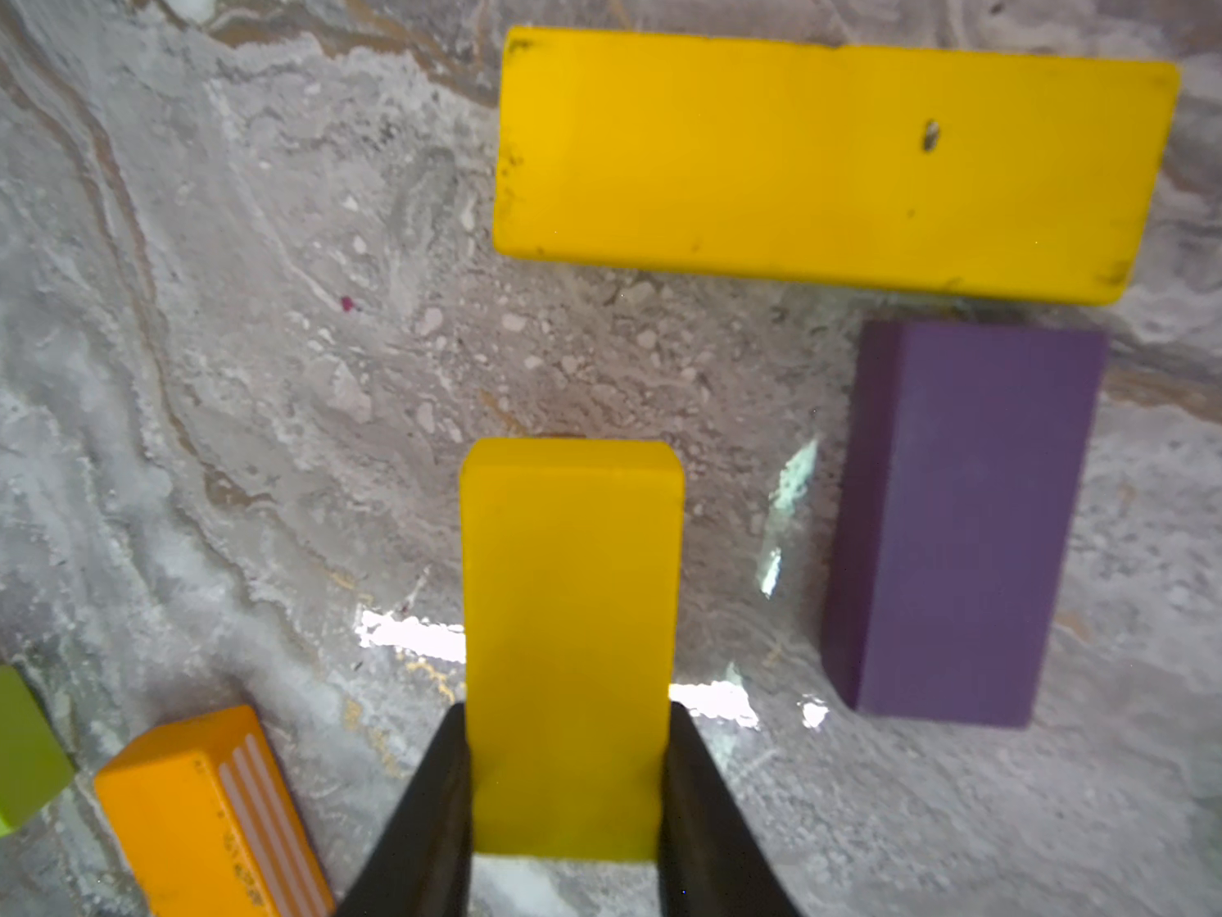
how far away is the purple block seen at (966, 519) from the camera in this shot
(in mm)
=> about 84 mm
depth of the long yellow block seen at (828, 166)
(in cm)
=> about 7.8 cm
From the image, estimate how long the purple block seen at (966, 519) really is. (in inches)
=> about 2.3 in
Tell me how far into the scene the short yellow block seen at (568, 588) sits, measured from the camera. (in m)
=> about 0.076 m
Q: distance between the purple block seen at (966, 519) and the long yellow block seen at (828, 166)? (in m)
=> about 0.053 m
